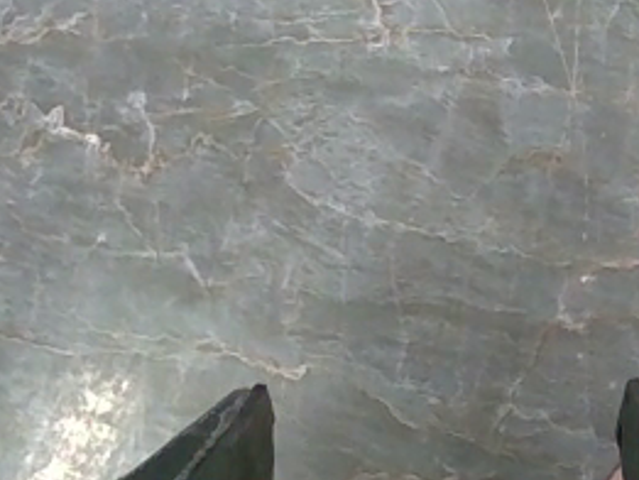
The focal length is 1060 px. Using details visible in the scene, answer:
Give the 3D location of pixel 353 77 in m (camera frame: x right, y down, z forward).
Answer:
(0.013, -0.054, 0.359)

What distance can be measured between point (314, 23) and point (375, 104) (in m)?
0.034

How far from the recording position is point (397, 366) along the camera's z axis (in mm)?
342

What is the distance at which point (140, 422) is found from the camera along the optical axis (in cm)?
33.1

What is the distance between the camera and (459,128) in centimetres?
35.9

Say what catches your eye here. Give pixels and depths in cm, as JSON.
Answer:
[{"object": "table", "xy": [145, 62], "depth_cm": 35.4}]

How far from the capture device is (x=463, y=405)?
0.341 m

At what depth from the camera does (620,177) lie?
1.185 feet

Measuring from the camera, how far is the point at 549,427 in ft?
1.122

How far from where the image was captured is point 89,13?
1.165 feet

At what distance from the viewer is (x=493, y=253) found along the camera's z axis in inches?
13.84

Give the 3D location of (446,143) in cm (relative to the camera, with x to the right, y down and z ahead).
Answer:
(4.4, -3.2, 35.7)

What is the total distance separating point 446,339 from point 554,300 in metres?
0.040

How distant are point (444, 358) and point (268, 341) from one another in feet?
0.187

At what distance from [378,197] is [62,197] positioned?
3.89 inches

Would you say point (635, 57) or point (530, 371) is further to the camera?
point (635, 57)

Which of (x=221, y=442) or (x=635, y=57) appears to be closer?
(x=221, y=442)

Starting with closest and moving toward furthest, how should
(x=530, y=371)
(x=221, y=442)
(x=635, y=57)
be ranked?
(x=221, y=442), (x=530, y=371), (x=635, y=57)
